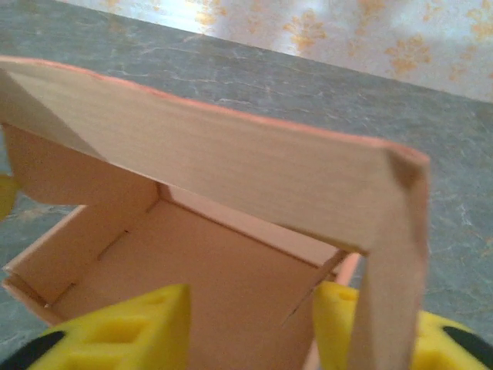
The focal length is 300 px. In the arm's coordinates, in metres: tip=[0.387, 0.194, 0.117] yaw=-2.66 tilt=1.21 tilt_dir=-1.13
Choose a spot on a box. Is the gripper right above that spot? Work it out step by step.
Box: pixel (223, 277)
Where the gripper would land: (250, 295)
Offset right in the picture ≈ -0.008 m
Offset up in the picture ≈ 0.048 m
Picture right, in the arm's axes = (cos(yaw), sin(yaw)) = (cos(-2.66), sin(-2.66)) = (-0.886, -0.463)
Picture up, in the arm's axes = (-sin(yaw), cos(yaw)) = (0.463, -0.886)
Move = offset right · picture right + offset up · picture up = -0.008 · (-0.886, -0.463) + 0.048 · (0.463, -0.886) = (0.029, -0.039) m
New position = tip + move = (0.387, 0.194) + (0.029, -0.039) = (0.416, 0.155) m
Distance to move = √(0.029² + (-0.039)²) = 0.049 m
Lined up (within 0.02 m)? 0.049 ≥ 0.02, so no
